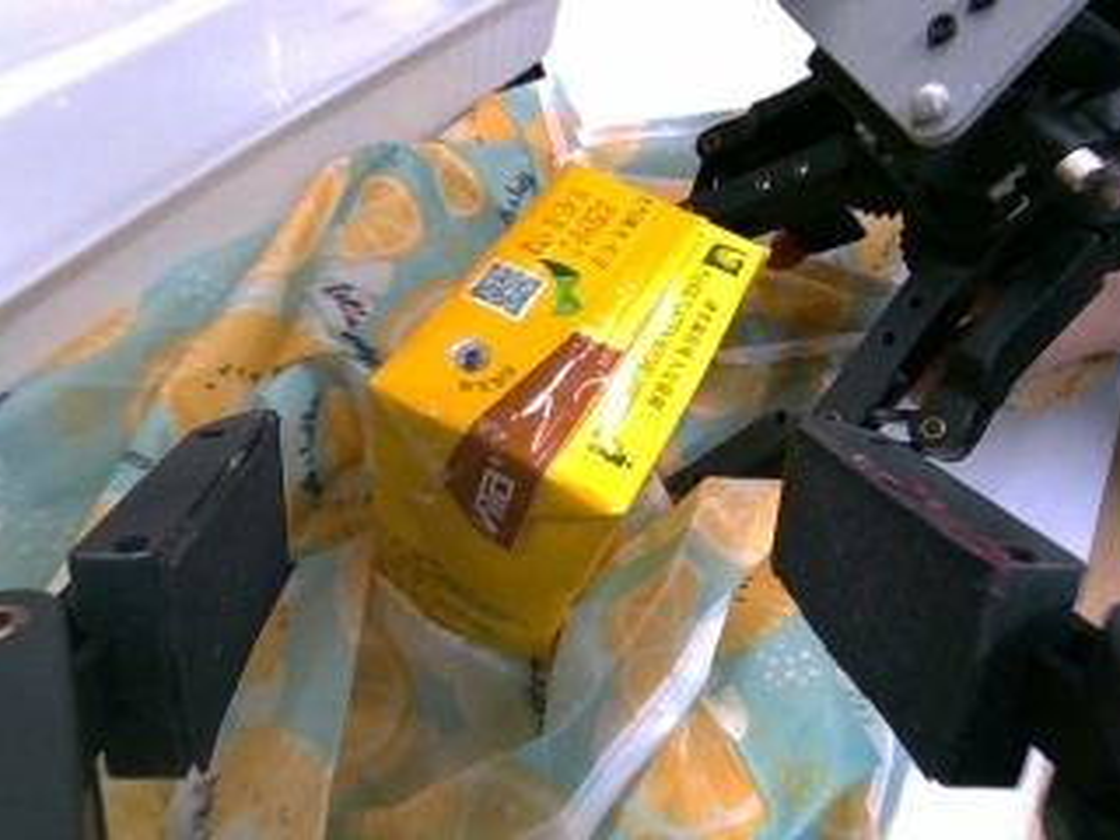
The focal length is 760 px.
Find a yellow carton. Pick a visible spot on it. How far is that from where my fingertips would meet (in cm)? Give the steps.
Where the fingertips would meet: at (524, 470), depth ≈ 11.4 cm
Yellow carton: at (533, 390), depth ≈ 10.9 cm
Forward = object depth - fingertip depth = 10.9 - 11.4 = -0.5 cm
Right of the fingertips ≈ 0.1 cm
Down from the fingertips ≈ -1.2 cm
Distance = √(forward² + right² + down²) = √((-0.5)² + 0.1² + (-1.2)²) = 1.3 cm
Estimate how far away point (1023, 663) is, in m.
0.07
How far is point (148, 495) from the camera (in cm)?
7.8
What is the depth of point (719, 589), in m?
0.14
